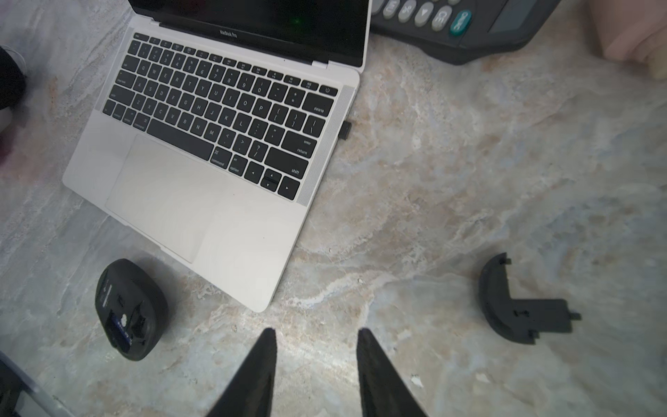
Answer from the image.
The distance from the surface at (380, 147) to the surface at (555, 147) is 0.127 m.
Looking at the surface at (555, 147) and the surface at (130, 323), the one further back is the surface at (130, 323).
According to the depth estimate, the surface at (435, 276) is 0.182 m from the camera.
